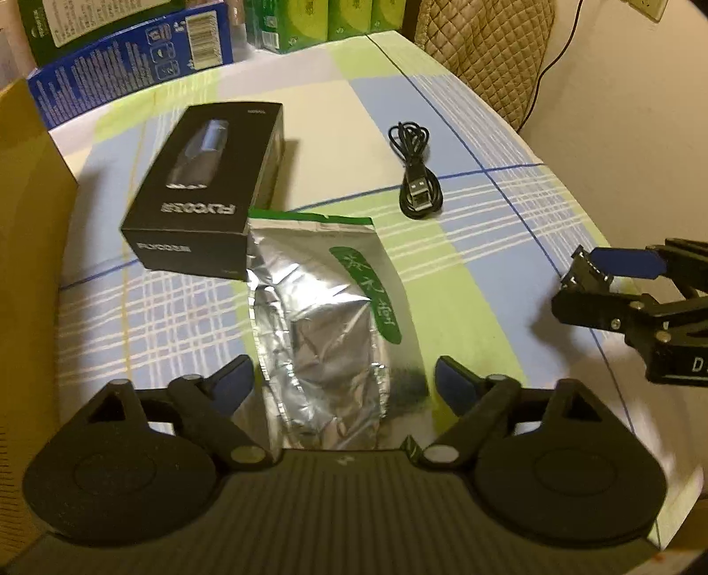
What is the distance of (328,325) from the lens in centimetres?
13.2

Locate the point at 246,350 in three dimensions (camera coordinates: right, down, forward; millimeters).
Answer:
(-54, 39, 172)

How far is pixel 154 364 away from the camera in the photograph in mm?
163

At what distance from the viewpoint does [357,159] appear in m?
0.252

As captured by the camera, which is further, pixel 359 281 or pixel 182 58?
pixel 182 58

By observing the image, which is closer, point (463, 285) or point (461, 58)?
point (463, 285)

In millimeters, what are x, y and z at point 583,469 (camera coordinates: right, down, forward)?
(48, 38, 45)

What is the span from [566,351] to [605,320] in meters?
0.075

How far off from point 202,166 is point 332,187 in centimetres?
9.5

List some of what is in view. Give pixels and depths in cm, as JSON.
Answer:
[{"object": "silver foil pouch", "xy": [319, 319], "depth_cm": 13.3}]

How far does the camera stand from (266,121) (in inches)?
7.96

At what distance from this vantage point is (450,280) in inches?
8.00

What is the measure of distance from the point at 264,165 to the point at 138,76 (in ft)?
0.941

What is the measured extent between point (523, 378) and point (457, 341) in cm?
5.0

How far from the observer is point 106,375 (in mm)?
155

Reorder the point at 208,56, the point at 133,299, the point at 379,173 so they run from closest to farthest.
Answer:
1. the point at 133,299
2. the point at 379,173
3. the point at 208,56

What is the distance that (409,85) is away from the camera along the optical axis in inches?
12.72

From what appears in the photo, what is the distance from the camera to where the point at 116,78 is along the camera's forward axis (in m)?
0.268
